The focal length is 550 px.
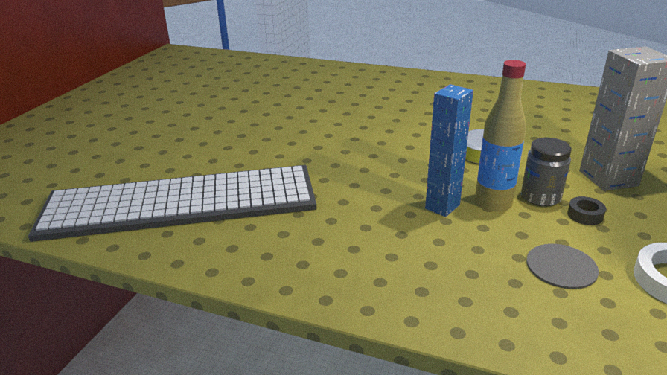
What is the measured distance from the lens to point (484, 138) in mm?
825

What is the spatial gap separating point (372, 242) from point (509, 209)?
0.236 m

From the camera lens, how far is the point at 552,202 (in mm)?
864

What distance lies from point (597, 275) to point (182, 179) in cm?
65.6

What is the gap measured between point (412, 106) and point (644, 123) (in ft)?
1.616

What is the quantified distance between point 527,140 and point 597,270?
393 millimetres

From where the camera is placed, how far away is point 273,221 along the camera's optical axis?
85.6 centimetres

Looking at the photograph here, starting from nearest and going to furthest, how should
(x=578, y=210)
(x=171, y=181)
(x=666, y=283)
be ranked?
(x=666, y=283) < (x=578, y=210) < (x=171, y=181)

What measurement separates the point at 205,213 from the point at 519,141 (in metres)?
0.487

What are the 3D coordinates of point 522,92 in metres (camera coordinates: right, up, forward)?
(0.443, 0.222, 1.282)

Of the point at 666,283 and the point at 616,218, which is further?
the point at 616,218

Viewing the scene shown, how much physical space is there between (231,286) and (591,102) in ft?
3.034

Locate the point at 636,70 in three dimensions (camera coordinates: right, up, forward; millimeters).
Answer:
(443, 171, 801)

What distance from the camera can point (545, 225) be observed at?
0.830 meters

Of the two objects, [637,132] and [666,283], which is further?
[637,132]

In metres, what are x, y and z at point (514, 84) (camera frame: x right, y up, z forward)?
(0.254, 0.145, 0.772)

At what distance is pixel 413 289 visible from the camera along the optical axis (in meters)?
0.717

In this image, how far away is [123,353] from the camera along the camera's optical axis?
153.3cm

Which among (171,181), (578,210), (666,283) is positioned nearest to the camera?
(666,283)

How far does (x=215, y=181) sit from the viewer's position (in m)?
0.938

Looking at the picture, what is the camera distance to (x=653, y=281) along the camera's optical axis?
691 millimetres

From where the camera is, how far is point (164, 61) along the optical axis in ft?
5.033

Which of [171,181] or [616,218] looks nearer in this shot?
[616,218]
